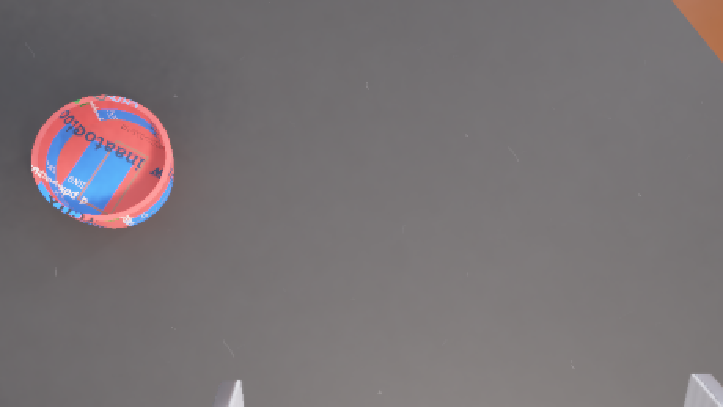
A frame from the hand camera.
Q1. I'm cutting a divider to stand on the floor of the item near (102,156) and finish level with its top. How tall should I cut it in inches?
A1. 0.9 inches.

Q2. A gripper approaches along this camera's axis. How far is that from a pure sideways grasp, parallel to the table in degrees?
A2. 72°.

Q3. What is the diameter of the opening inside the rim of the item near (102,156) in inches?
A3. 2.7 inches.

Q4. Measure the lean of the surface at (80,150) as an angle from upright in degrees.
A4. 90°.

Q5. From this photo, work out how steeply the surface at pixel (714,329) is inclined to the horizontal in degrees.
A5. 0°.

